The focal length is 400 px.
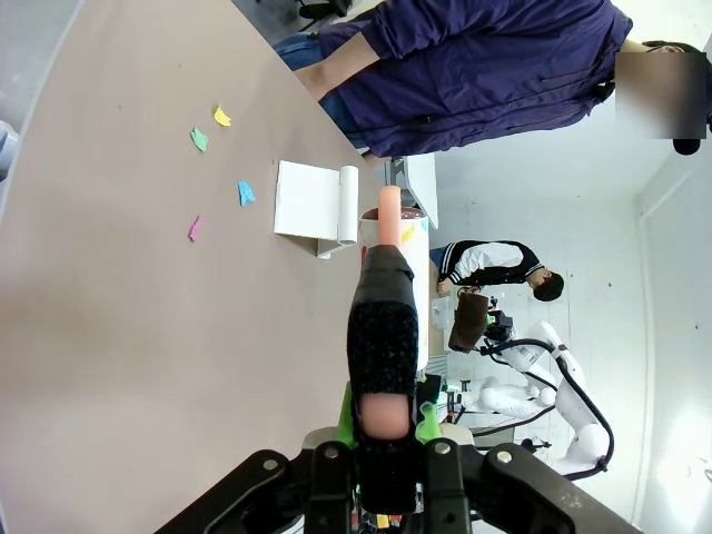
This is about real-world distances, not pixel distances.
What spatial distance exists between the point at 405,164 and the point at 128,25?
46.29 inches

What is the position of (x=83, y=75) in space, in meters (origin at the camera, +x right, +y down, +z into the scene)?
(-0.212, -0.154, 0.236)

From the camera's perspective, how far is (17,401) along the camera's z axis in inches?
7.25

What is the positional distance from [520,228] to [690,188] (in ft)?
5.965

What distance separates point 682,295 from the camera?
8.261ft

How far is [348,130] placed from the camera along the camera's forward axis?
0.922 meters

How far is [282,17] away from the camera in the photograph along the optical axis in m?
2.216

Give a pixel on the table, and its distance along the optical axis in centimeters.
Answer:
[135,335], 29.2 centimeters

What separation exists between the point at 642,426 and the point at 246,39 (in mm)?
4160

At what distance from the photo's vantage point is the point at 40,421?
7.82 inches

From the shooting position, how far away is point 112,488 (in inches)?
9.61

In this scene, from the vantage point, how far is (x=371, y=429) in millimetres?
99

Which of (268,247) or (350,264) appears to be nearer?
(268,247)

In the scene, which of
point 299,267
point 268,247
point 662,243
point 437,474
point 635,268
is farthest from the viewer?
point 635,268

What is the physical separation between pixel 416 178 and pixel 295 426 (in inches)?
46.13

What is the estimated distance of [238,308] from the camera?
0.428m

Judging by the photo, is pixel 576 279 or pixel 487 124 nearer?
pixel 487 124

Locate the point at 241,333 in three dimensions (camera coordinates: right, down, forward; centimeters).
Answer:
(-12.6, 6.6, 43.1)
